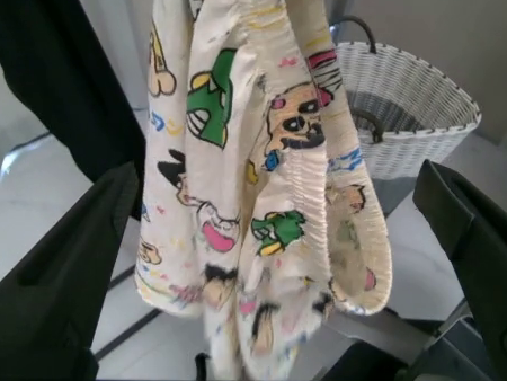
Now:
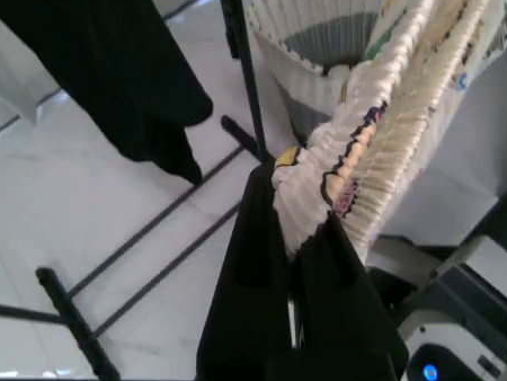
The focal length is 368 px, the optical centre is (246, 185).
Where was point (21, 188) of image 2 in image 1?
out of view
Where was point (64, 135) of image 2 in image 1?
[26, 186]
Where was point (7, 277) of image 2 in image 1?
out of view
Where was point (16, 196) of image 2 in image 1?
out of view
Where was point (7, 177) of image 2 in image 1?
out of view
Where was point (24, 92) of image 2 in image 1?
out of view
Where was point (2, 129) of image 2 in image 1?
out of view
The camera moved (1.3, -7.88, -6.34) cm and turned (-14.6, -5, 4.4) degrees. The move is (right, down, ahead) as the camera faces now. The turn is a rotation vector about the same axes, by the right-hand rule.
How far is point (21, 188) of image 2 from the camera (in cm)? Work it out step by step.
Match in image 1: out of view, so can't triangulate
Depth by eye ≈ 122.3 cm
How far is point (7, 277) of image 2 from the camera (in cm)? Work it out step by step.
Match in image 1: out of view, so can't triangulate
Depth by eye ≈ 109.7 cm
